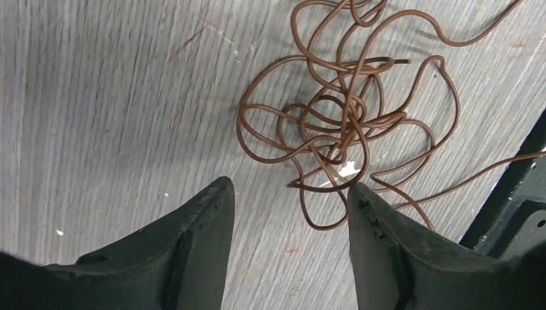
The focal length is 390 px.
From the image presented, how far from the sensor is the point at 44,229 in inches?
6.47

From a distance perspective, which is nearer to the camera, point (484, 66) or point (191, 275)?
point (191, 275)

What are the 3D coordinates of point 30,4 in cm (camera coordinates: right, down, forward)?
(-7.5, -4.6, 12.2)

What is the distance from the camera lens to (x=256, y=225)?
190mm

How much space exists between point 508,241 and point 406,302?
0.218 meters

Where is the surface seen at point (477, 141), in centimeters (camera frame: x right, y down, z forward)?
(10.7, -0.7, 19.7)

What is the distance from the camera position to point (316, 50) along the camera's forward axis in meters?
0.151

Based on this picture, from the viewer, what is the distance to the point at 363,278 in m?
0.106

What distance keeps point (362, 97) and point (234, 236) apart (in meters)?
0.089

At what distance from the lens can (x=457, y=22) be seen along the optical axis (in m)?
0.159

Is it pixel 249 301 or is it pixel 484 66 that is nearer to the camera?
pixel 484 66

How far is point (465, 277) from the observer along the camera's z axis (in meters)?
0.043

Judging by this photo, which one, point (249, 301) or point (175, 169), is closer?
point (175, 169)

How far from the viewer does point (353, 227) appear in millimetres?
125

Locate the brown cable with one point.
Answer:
(337, 112)

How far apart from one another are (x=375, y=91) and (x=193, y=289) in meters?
0.116

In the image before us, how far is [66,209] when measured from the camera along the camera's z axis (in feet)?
0.530

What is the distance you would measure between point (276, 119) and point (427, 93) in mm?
72
